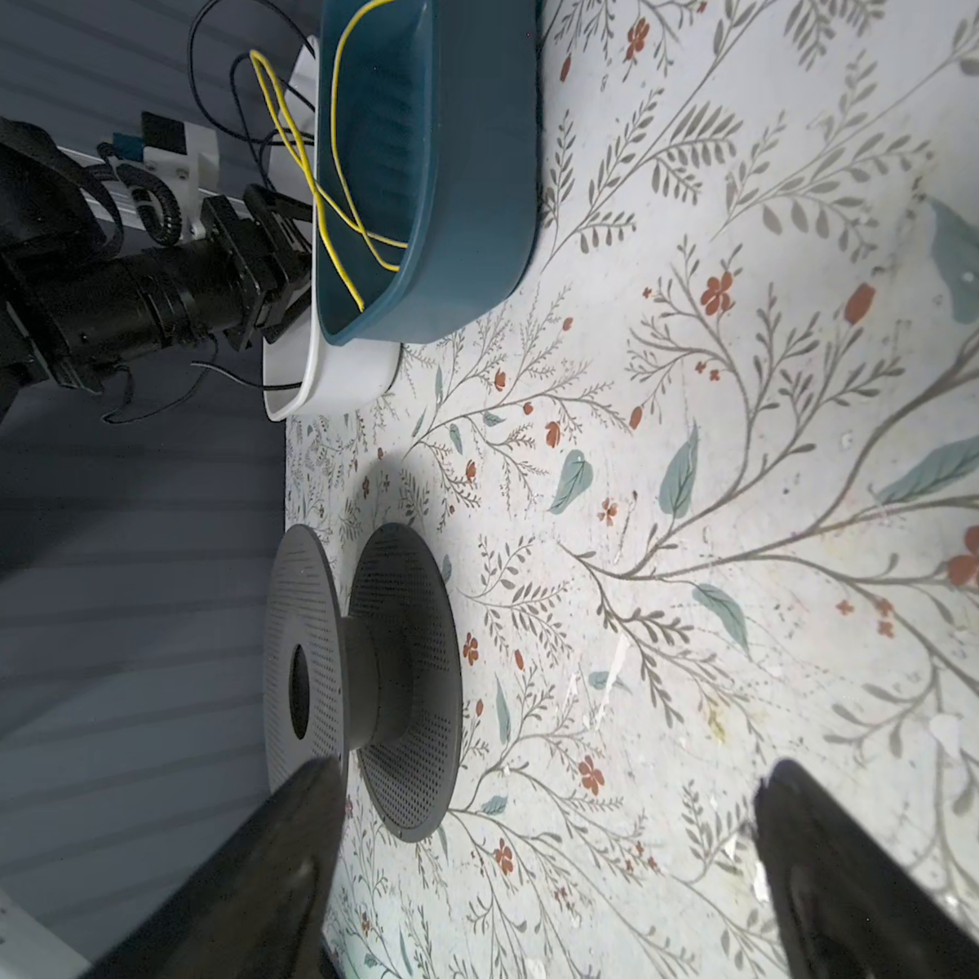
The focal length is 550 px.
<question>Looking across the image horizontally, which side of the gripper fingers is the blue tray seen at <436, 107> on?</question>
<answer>Left.</answer>
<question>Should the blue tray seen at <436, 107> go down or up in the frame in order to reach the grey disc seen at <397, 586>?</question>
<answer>Down.</answer>
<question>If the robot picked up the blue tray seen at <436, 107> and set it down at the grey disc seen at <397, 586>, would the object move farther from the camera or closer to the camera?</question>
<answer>Farther.</answer>
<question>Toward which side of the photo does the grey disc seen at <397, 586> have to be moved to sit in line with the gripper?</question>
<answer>Right.</answer>
